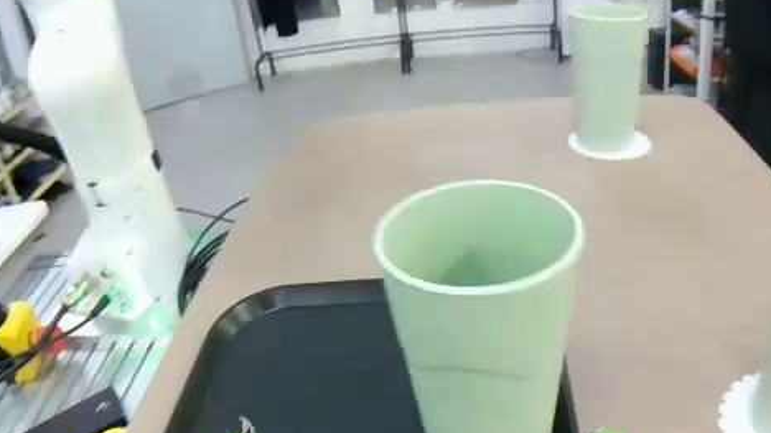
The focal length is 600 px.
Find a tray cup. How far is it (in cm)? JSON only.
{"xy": [480, 338], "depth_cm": 22.8}
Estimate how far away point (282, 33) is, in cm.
360.6
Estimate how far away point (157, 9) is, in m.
3.515
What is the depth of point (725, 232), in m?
0.494
